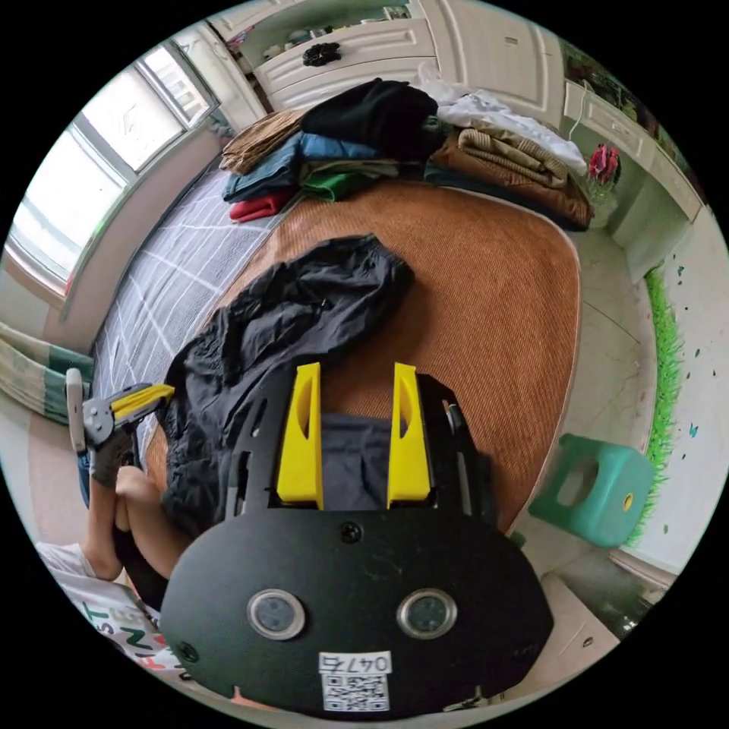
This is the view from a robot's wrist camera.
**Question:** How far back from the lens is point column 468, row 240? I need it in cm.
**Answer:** 33.2

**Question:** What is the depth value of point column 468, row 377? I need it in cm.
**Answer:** 27.6

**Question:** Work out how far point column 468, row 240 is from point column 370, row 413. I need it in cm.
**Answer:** 35.7

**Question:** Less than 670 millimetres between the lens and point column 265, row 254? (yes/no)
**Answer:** Yes

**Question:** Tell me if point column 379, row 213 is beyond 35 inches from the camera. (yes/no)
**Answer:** No

